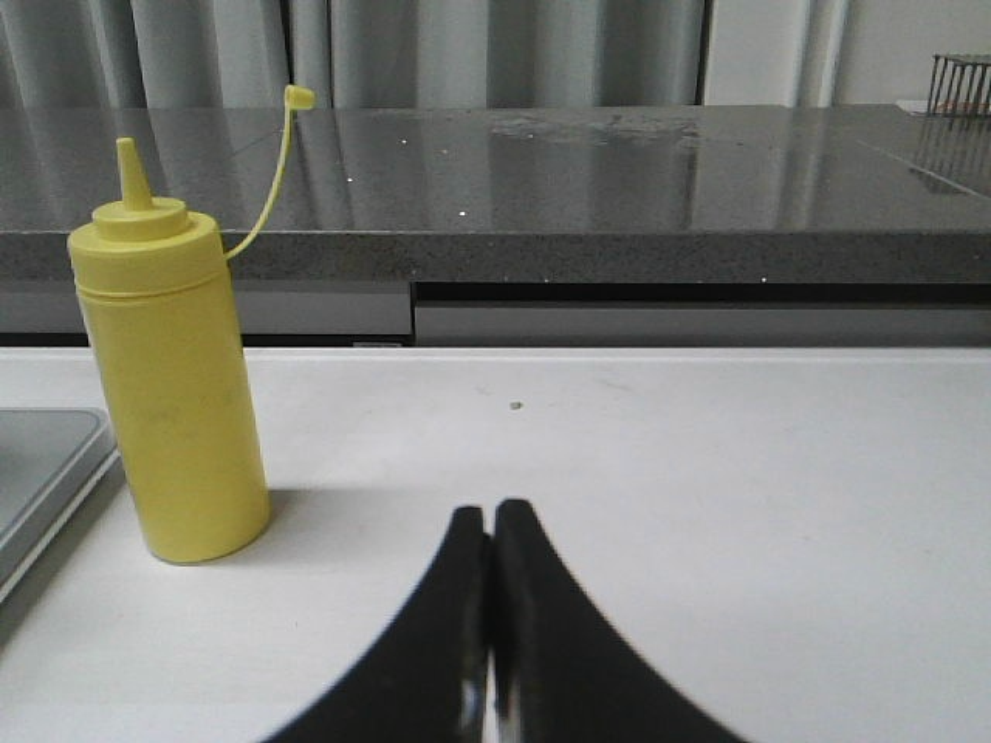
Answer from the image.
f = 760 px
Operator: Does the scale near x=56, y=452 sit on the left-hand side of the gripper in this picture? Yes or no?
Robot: Yes
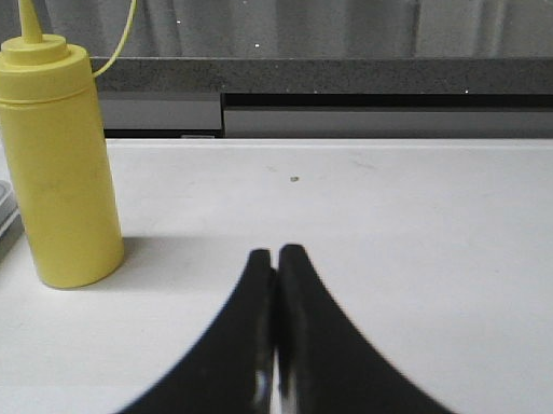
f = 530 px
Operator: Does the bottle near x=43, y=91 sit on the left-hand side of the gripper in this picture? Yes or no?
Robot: Yes
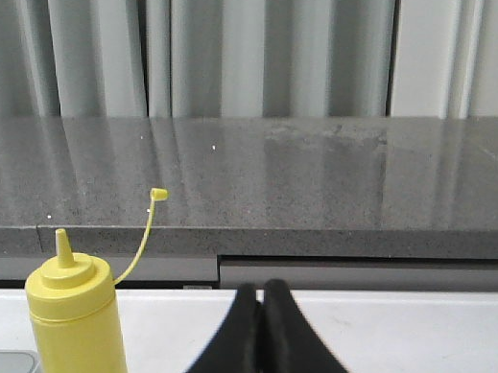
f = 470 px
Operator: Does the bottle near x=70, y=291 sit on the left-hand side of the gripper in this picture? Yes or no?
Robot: Yes
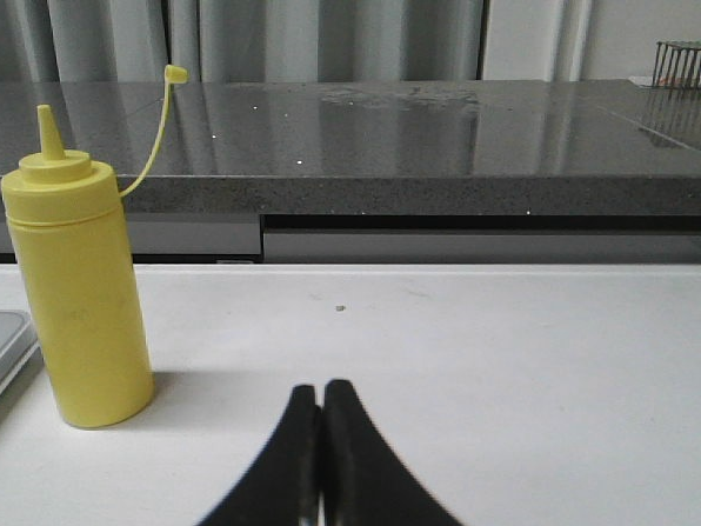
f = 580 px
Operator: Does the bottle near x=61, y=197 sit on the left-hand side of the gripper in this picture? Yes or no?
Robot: Yes
